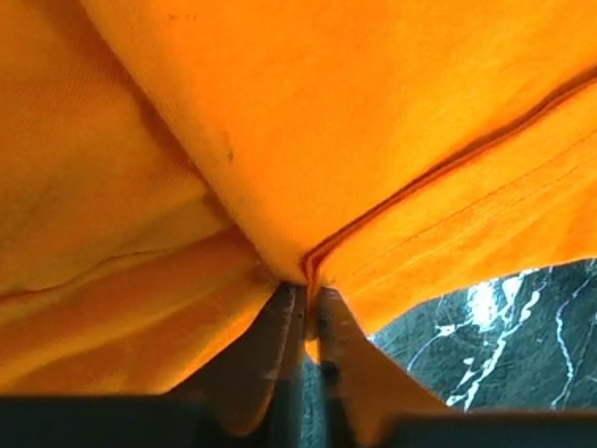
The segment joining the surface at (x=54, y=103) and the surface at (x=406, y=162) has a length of 7 centimetres.
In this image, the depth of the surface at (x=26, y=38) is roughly 9 centimetres.
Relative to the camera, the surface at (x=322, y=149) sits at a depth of 12 centimetres.
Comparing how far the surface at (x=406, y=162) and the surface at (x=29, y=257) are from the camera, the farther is the surface at (x=406, y=162).
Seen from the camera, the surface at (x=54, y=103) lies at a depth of 10 centimetres.
